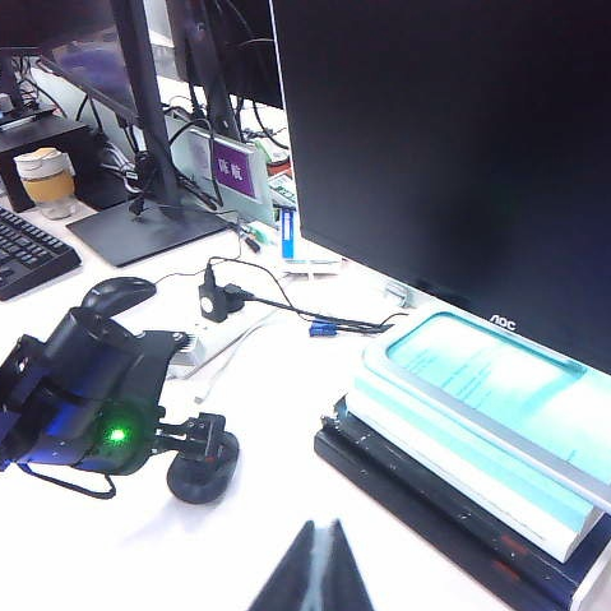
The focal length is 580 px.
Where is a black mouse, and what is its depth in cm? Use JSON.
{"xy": [111, 296], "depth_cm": 86.6}
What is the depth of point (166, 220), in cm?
111.1
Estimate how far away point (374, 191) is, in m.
0.530
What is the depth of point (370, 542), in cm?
54.2
